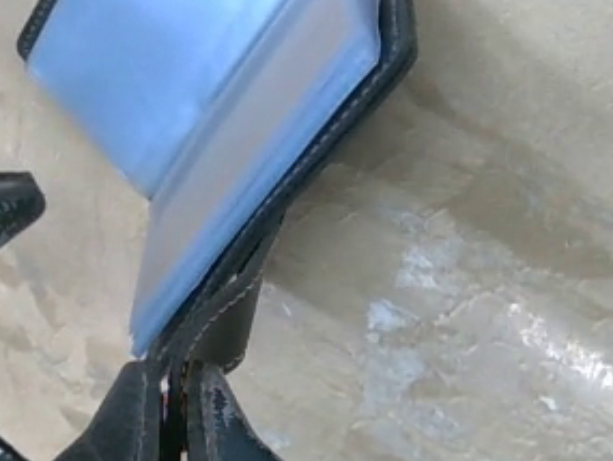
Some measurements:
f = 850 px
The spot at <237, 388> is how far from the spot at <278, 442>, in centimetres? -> 2.0cm
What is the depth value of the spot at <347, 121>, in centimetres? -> 16.3cm
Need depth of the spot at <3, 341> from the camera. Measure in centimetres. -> 30.5cm
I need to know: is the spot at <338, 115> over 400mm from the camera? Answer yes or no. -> no
